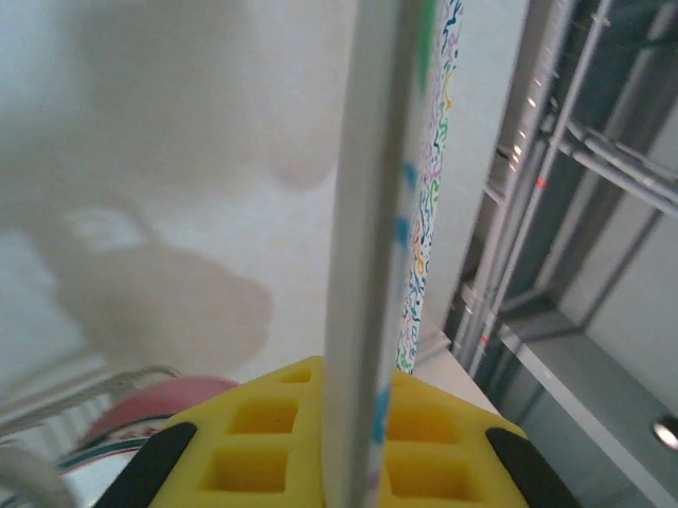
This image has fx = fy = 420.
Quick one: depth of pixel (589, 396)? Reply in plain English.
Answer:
From the lens, pixel (589, 396) is about 9.4 feet away.
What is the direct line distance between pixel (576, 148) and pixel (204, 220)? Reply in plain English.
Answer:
The real-world distance between pixel (576, 148) and pixel (204, 220) is approximately 6.9 feet.
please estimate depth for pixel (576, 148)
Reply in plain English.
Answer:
From the lens, pixel (576, 148) is about 6.6 feet away.
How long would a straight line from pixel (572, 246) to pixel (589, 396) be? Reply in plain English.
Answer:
The estimated distance from pixel (589, 396) to pixel (572, 246) is 3.5 feet.
